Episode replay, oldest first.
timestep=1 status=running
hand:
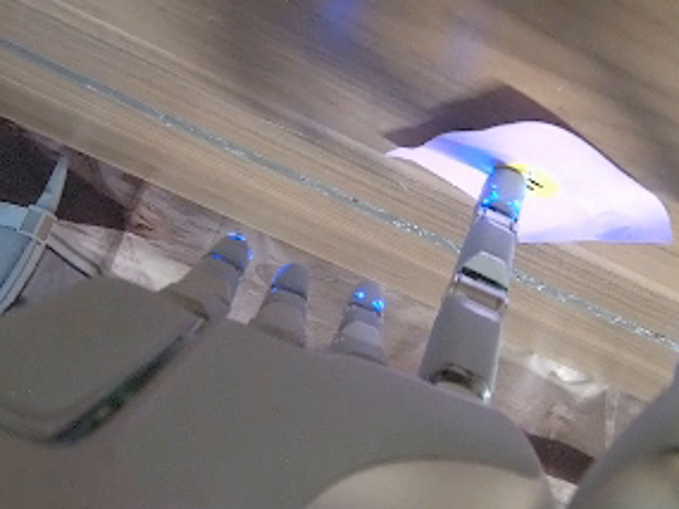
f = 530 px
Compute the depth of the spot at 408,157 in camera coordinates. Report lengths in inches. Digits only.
6
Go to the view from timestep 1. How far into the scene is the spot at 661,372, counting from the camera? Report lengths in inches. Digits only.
8
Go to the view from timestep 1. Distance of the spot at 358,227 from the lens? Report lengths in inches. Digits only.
8
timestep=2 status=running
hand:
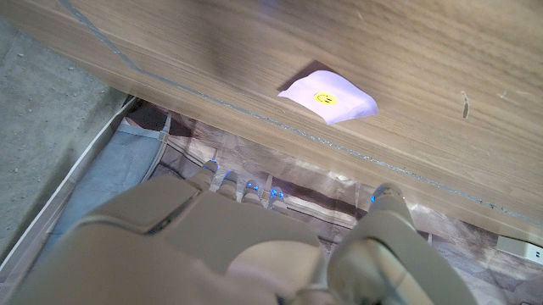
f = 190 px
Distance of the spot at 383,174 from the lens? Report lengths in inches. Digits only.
16
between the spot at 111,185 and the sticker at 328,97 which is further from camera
spot at 111,185
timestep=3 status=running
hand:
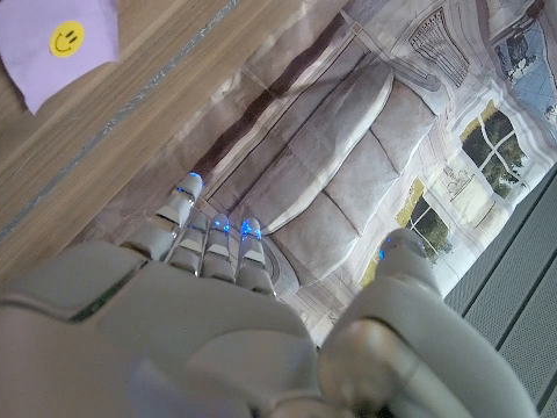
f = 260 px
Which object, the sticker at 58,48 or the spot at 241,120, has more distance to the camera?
spot at 241,120
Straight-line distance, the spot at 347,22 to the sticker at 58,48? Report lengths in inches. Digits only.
27
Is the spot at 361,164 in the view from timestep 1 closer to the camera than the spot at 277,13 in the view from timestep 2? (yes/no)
no
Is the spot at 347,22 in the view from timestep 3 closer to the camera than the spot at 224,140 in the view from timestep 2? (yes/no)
no
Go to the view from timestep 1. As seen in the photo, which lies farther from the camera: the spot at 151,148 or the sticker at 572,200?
spot at 151,148
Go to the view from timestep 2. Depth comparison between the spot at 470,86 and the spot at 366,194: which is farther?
spot at 366,194
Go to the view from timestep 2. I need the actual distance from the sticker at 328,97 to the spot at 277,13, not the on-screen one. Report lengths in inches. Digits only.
3
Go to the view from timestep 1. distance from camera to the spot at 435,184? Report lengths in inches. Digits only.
6
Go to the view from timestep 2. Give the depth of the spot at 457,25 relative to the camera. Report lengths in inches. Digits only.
4
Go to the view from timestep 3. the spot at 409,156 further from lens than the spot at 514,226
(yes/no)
no
